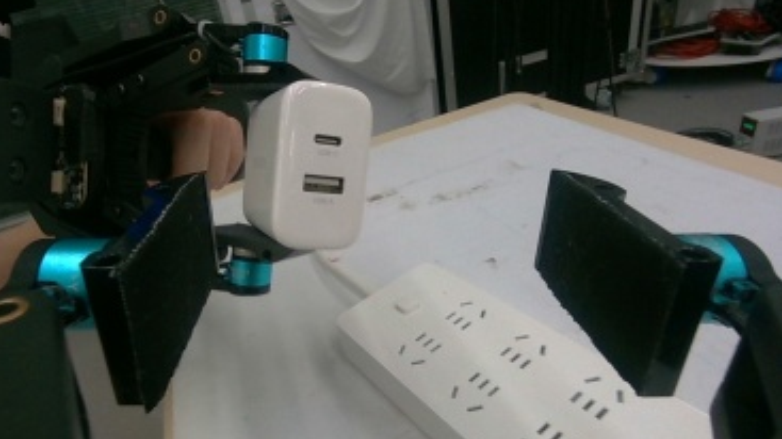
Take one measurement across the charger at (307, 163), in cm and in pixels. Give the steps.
Real size ≈ 4.6 cm
Opposite edges: (302, 248), (312, 82)
Apparent size = √((312 − 302)² + (248 − 82)²) = 166 px
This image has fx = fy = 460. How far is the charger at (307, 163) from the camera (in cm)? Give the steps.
Distance from the camera = focal length × real size / apparent size = 460 × 4.6 / 166 = 12.7 cm
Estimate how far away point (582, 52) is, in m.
1.366
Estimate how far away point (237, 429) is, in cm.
28.3
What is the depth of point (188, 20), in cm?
16.3
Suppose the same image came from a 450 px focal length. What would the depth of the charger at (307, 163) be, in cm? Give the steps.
Distance from the camera = focal length × real size / apparent size = 450 × 4.6 / 166 = 12.5 cm
